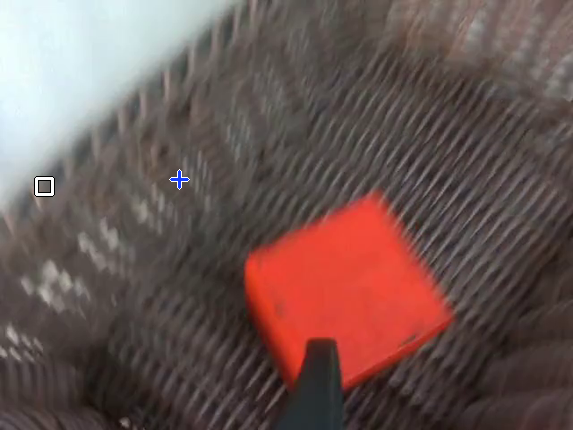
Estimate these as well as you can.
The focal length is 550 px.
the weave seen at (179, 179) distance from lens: 0.218 metres
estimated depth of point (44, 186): 0.180 metres
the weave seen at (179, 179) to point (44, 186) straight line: 0.052 metres
